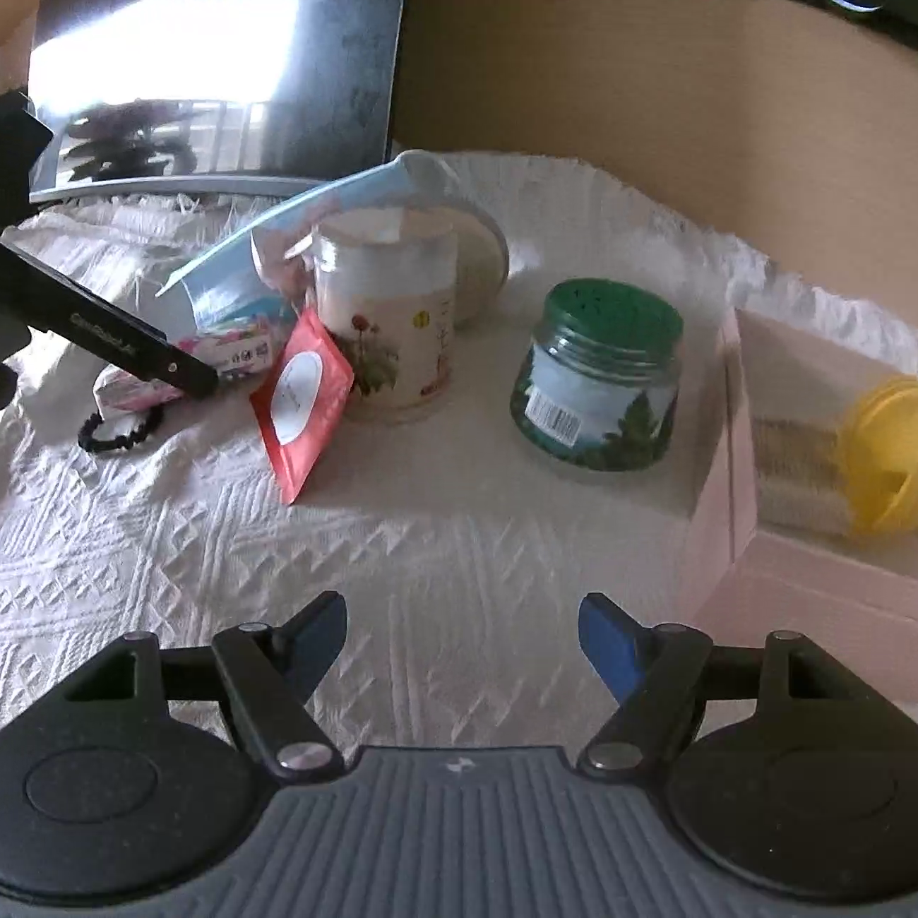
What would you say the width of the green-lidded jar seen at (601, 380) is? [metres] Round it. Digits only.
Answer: 0.07
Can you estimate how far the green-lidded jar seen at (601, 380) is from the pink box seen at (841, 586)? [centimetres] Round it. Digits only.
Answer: 13
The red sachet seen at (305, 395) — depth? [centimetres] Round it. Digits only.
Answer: 24
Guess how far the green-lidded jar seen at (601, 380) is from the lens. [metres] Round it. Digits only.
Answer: 0.21
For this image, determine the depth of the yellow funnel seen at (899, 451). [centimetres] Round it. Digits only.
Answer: 20
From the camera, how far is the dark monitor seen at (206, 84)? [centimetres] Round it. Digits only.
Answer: 32
